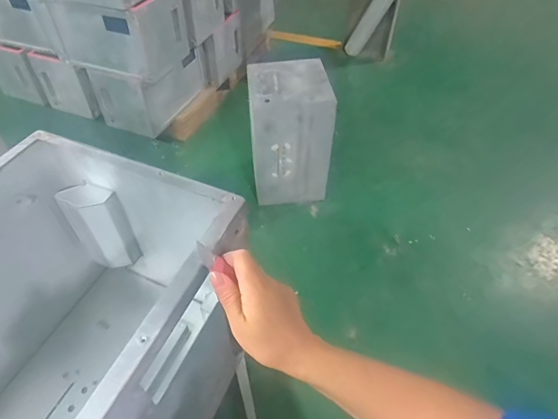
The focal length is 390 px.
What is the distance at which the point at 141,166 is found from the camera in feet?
1.436

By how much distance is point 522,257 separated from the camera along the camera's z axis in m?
1.601

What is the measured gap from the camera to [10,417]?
538 mm

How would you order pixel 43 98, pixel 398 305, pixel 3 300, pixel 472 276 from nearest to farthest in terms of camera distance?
pixel 3 300 < pixel 398 305 < pixel 472 276 < pixel 43 98

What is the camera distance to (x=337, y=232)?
165.0 centimetres

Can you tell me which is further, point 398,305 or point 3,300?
point 398,305

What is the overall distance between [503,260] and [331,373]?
1500 mm

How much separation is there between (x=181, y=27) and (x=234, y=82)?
60.7 centimetres

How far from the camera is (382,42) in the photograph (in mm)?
2480

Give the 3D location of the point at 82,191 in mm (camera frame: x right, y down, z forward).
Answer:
(-276, -25, 532)

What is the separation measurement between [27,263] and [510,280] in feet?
5.282

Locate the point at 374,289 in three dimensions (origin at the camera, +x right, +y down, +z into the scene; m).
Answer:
(0.382, 0.322, 1.623)

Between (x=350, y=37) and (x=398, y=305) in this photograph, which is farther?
(x=350, y=37)

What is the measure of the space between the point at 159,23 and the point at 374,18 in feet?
4.578

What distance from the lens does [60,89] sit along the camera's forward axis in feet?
6.339

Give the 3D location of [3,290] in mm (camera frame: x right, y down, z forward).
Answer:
(-387, 115, 531)

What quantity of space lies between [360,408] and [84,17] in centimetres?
171.5

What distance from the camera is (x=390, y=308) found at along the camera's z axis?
138.4 cm

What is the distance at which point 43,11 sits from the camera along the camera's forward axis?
1.567 meters

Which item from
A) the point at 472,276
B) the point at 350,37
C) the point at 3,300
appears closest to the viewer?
the point at 3,300

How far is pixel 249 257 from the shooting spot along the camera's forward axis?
1.201 feet

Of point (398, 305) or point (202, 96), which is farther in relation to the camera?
point (202, 96)

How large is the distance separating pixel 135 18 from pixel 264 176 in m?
0.794
